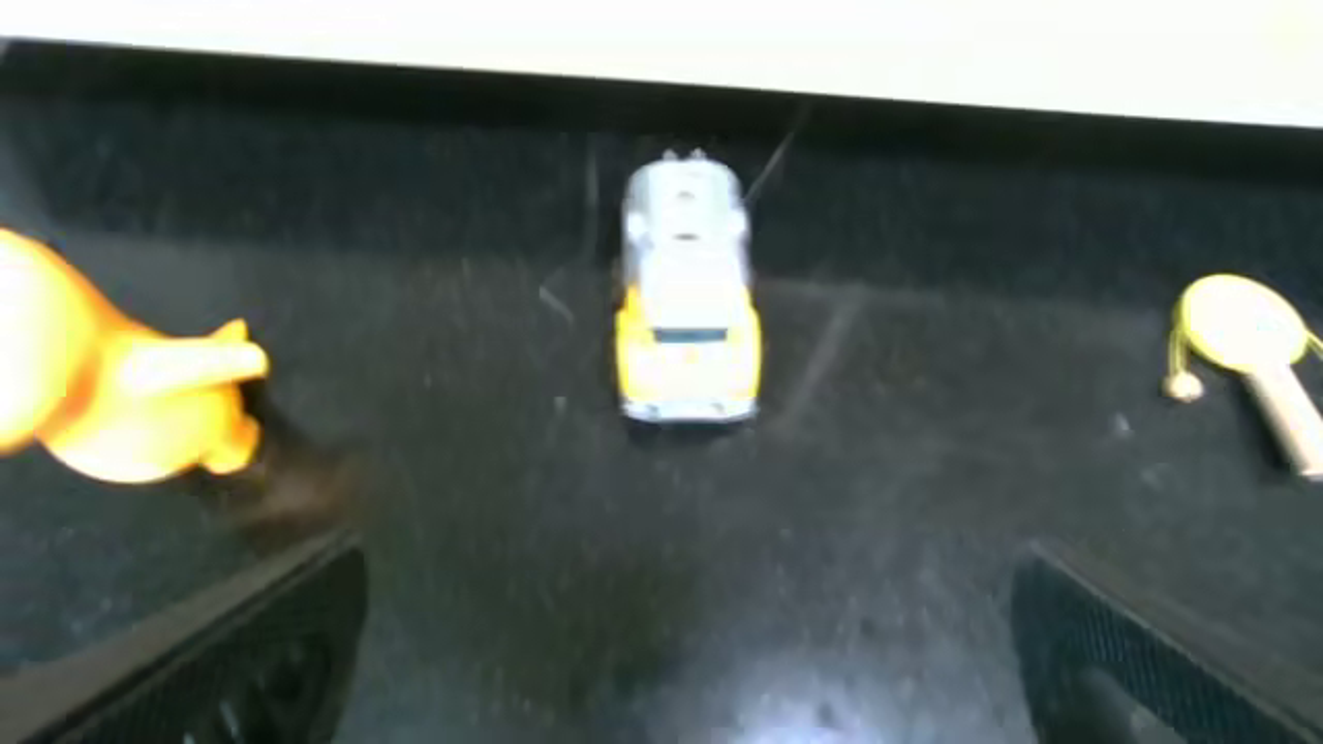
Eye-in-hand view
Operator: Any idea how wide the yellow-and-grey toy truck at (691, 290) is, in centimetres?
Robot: 5.2
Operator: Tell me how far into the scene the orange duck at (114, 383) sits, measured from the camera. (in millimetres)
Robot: 222
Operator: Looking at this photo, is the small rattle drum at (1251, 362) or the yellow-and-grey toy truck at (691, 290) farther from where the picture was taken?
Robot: small rattle drum
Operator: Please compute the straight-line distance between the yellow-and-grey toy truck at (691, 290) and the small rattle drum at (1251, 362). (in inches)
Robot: 11.0
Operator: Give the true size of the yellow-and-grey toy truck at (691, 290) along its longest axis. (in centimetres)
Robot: 11.2
